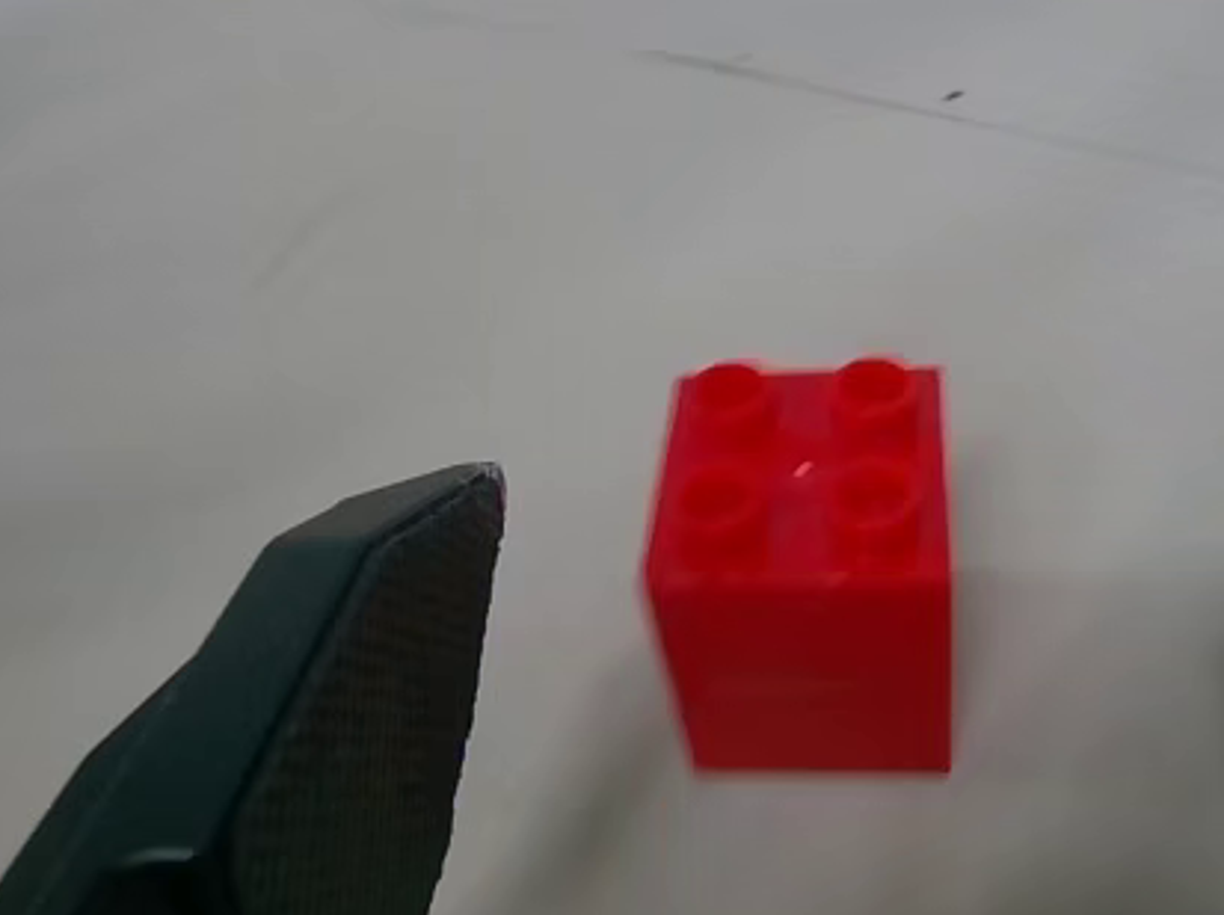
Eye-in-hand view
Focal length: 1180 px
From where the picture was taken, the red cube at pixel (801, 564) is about 11 cm away.
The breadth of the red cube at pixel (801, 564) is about 3 cm.
